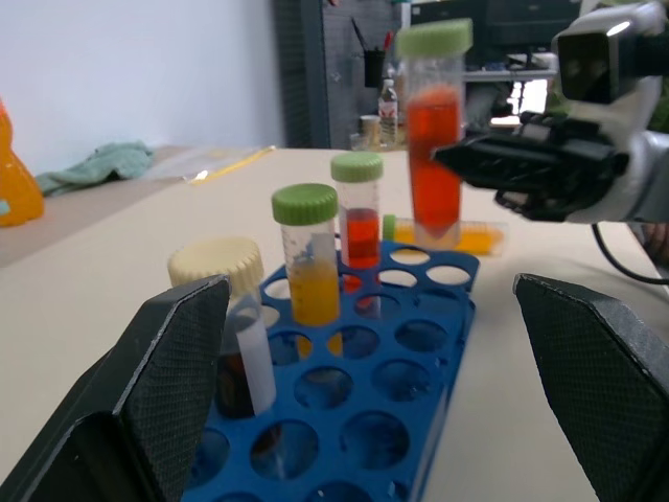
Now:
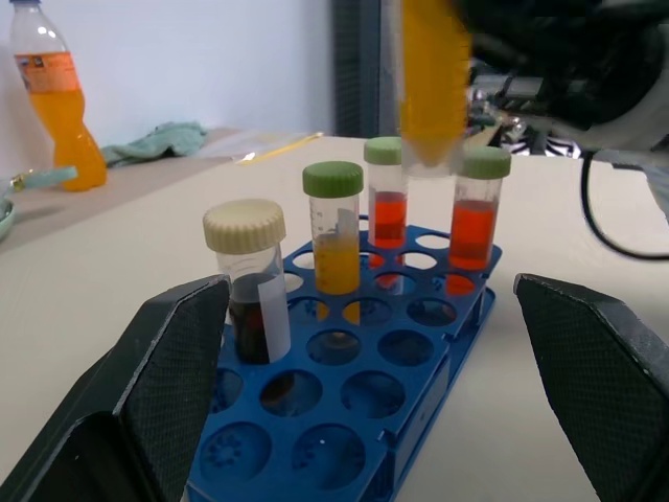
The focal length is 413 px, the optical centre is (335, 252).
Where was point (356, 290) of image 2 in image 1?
[338, 318]
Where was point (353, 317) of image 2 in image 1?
[337, 348]
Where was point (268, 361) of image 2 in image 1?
[253, 414]
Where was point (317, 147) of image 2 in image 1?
[272, 161]
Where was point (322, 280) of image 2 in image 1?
[300, 312]
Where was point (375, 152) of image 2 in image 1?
[343, 169]
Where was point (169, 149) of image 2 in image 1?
[114, 172]
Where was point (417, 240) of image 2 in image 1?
[393, 256]
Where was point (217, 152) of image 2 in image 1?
[167, 172]
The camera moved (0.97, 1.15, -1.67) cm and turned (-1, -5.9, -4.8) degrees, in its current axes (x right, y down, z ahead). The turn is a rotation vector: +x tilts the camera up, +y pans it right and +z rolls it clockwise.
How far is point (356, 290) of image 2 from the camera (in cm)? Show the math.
Same point in image 1: (338, 318)
Lens distortion: small
With the camera's turn undone = (338, 318) rotated by (1, 5.9, 4.8) degrees = (375, 313)
Shift in y = 313 - 290 = 23 px
Pixels from centre = 313 - 252 = 61 px
Depth = (focal length × move down - pixels from centre × move ahead) / shift = (413 × 1.15 - 61 × (-1.67)) / 23 = (474.95 - (-101.87)) / 23 = 576.82 / 23 = 25.1 cm
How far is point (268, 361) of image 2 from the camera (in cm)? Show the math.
Same point in image 1: (253, 414)
Lens distortion: small
With the camera's turn undone = (253, 414) rotated by (1, 5.9, 4.8) degrees = (284, 398)
Shift in y = 398 - 361 = 37 px
Pixels from centre = 398 - 252 = 146 px
Depth = (focal length × move down - pixels from centre × move ahead) / shift = (413 × 1.15 - 146 × (-1.67)) / 37 = (474.95 - (-243.82)) / 37 = 718.77 / 37 = 19.4 cm
